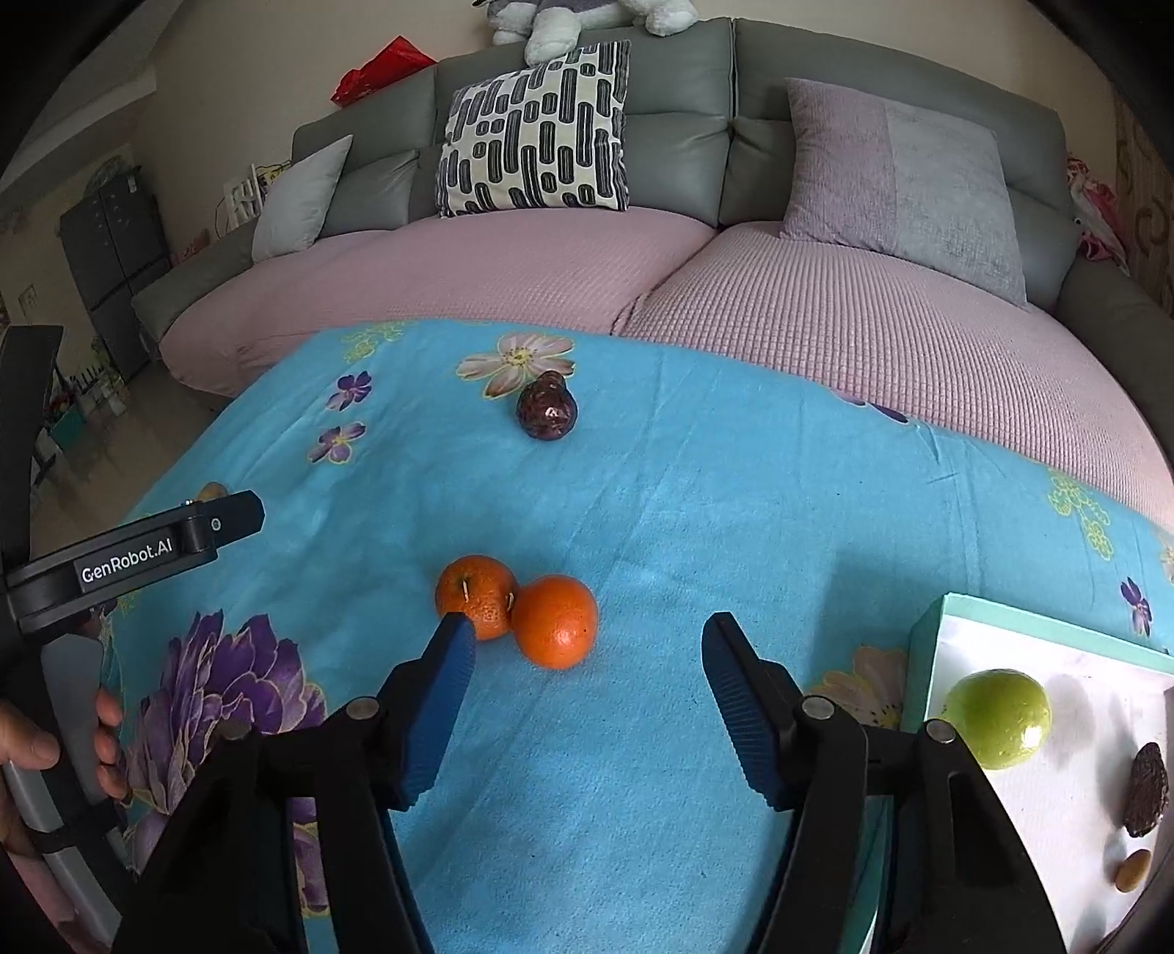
Tell me: right or left, which way does the green-rimmed white tray at (927, 646) have to move to be centred across the width of the photo?
Answer: left
In this gripper camera view, is the dark wrinkled date too wide to fit between fingers that open to 8cm? Return a boolean.
Answer: false
Someone wants to drag the green-rimmed white tray at (927, 646) to the dark wrinkled date. Do they drag it right or left in the picture?
Answer: left
